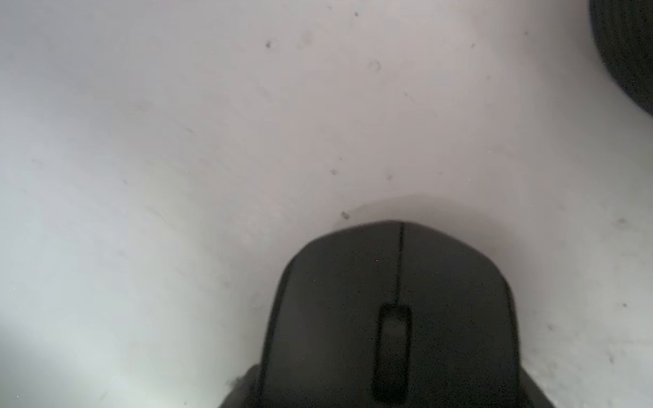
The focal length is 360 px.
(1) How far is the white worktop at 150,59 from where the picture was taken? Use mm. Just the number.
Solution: 94
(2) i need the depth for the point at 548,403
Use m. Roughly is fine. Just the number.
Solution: 0.07
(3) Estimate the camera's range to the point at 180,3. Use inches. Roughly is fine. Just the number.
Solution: 4
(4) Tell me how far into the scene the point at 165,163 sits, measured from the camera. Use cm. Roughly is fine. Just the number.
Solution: 10
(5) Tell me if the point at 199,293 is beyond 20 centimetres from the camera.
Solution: no
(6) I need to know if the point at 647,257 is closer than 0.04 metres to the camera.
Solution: no
